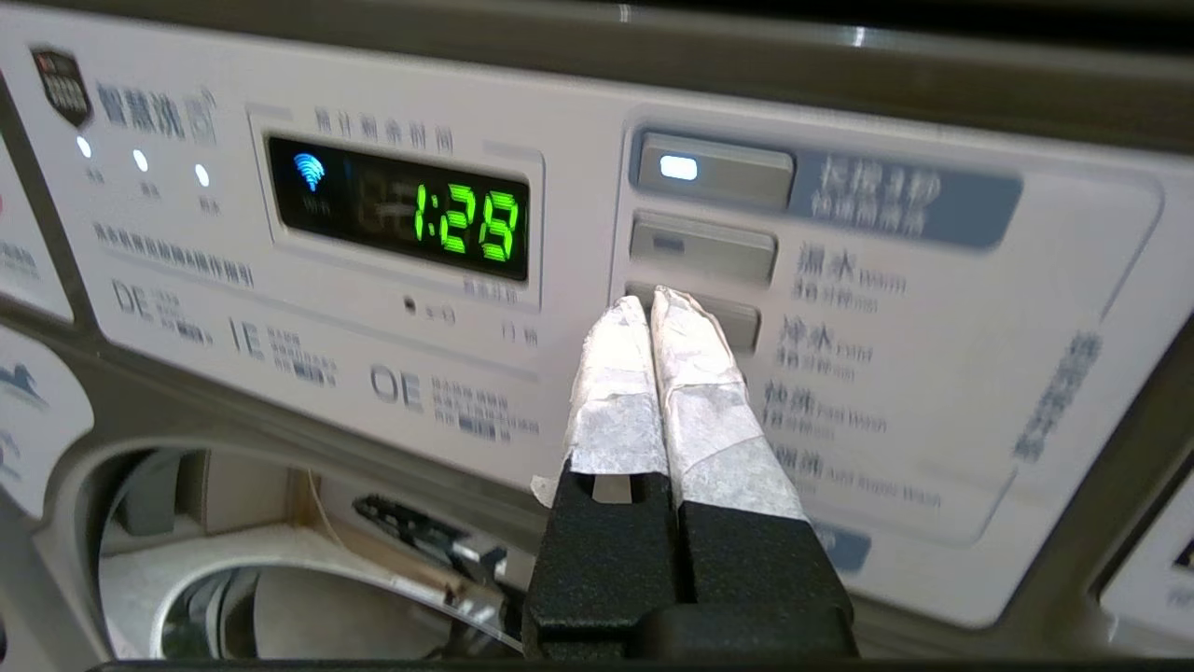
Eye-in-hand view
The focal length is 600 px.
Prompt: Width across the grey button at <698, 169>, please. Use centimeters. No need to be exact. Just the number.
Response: 1

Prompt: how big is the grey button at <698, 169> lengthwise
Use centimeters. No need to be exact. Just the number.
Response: 3

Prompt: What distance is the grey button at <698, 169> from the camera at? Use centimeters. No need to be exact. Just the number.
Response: 12

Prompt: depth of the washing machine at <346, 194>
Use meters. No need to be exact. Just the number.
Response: 0.15

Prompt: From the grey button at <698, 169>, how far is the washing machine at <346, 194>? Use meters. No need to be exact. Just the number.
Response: 0.09

